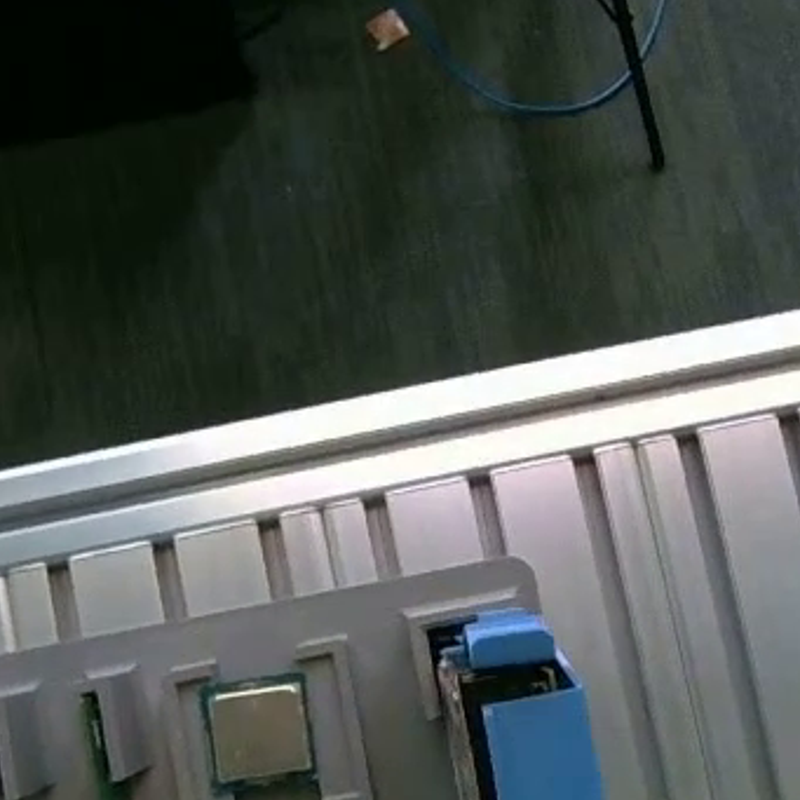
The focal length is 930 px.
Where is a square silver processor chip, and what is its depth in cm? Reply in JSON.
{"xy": [256, 719], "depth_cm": 31.4}
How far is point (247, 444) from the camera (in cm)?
34.2
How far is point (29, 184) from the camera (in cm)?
117.9
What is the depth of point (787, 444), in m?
0.352
